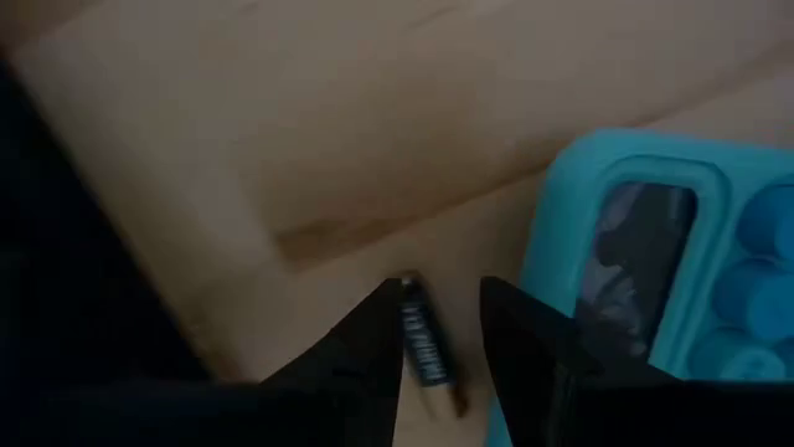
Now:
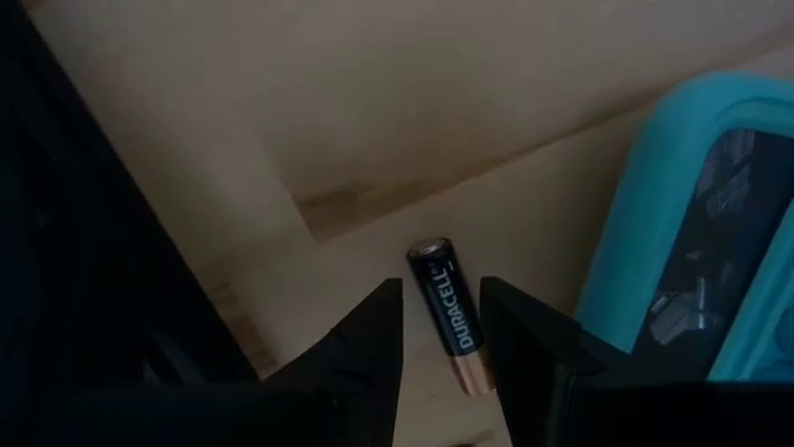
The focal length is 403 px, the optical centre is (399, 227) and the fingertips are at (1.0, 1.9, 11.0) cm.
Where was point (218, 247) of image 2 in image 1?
[196, 280]
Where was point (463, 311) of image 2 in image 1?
[433, 343]
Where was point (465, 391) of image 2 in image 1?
[433, 419]
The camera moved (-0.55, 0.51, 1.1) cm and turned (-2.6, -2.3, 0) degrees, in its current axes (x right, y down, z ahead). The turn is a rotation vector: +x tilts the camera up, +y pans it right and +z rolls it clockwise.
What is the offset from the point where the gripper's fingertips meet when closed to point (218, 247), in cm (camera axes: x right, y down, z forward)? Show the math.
In image 1: (196, 280)
Lens distortion: small
Corrected for the turn = (196, 280) rotated by (2.6, 2.3, 0) degrees = (217, 261)
Disparity in y = 261 - 247 = 14 px
Pixels from centre = 261 - 227 = 34 px
Depth = (focal length * move down - pixels from centre * move ahead) / disparity = (403 * 0.51 - 34 * 1.1) / 14 = (205.53 - 37.4) / 14 = 168.13 / 14 = 12.0 cm
Right of the camera = (x - centre x) * depth / focal length = (218 - 399) * 12.0 / 403 = -5.4 cm
Down from the camera = (y - centre y) * depth / focal length = (247 - 227) * 12.0 / 403 = 0.6 cm
Offset = (right, down, depth) - fingertips = (-5.4, 0.6, 12.0) - (1.0, 1.9, 11.0) = (-6.4, -1.3, 1.0) cm
Would closing now pinch that exact spot? no
